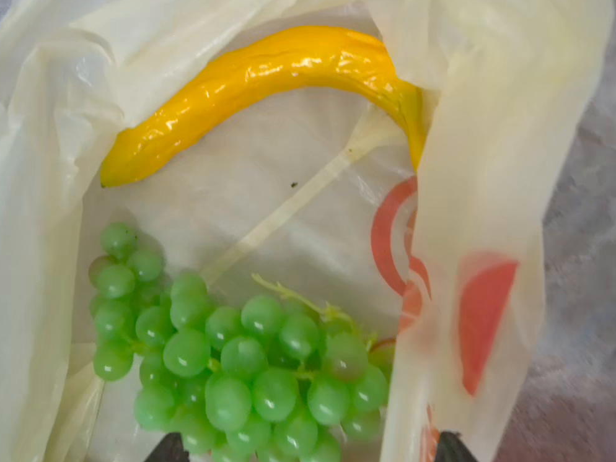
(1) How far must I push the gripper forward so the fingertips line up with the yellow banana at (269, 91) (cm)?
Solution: 17.6 cm.
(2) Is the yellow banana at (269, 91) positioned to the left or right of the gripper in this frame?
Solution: For the yellow banana at (269, 91), it's left.
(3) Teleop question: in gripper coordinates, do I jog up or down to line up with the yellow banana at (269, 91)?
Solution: It's up.
